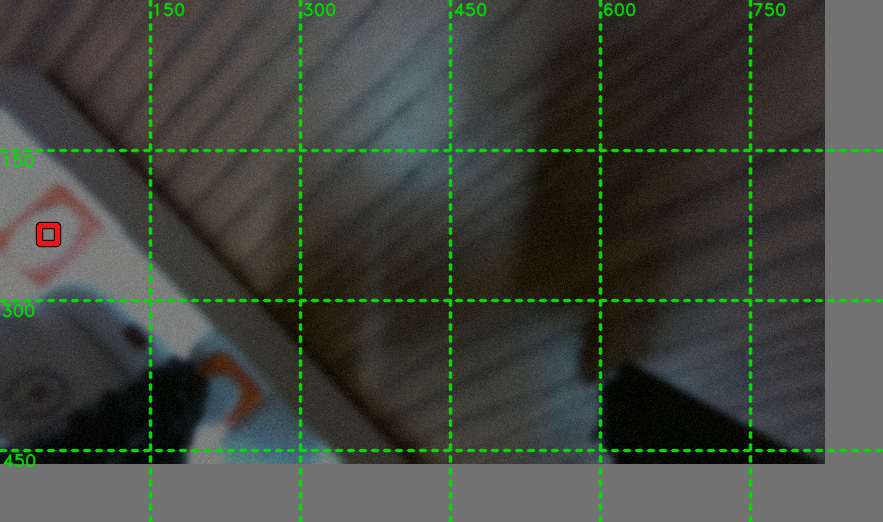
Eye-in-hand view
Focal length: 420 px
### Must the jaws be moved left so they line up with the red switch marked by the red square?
Yes.

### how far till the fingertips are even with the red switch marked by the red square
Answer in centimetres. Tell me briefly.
Around 1.4 cm forward.

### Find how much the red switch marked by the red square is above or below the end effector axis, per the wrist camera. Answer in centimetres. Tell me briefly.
I'd say 3.0 cm up.

